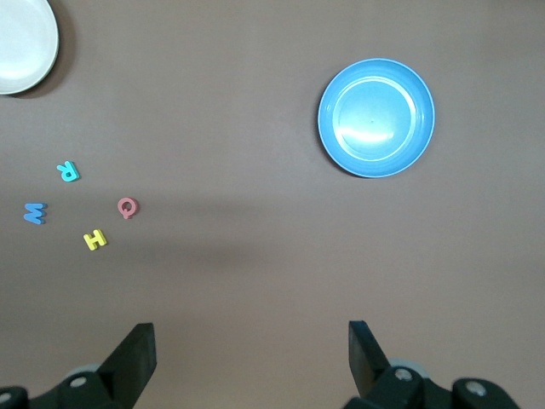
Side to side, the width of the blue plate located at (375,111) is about 0.198 m.
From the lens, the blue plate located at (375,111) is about 0.570 m away.
